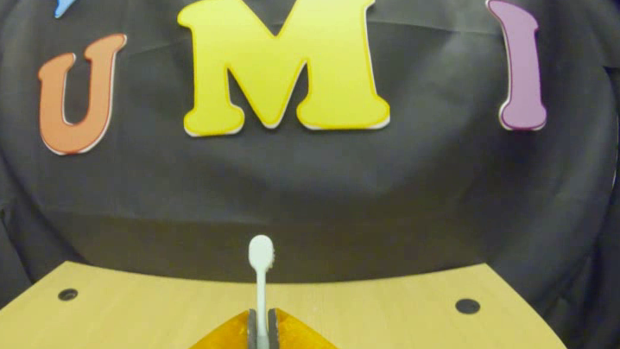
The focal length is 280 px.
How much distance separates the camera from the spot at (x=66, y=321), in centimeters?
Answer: It's roughly 31.1 centimeters from the lens.
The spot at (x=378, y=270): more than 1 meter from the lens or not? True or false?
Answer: false
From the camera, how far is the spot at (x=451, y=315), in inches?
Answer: It's about 16.1 inches away.
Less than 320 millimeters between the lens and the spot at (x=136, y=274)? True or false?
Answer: false
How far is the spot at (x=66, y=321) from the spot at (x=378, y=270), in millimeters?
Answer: 650 millimeters
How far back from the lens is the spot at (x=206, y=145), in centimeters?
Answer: 48.9 centimeters or so.
